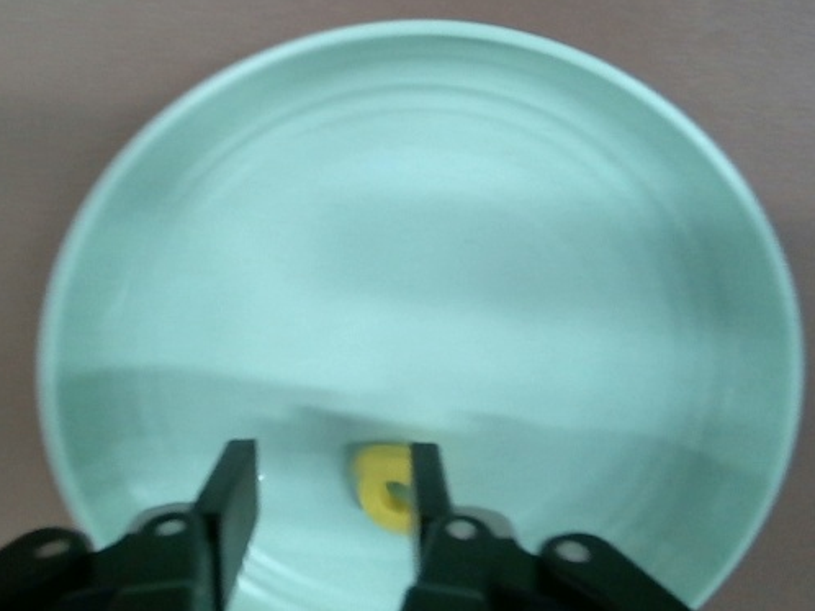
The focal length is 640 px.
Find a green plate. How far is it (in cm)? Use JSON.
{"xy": [424, 264], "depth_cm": 17.9}
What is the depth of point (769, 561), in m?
0.204
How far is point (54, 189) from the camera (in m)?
0.181
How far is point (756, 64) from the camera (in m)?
0.170
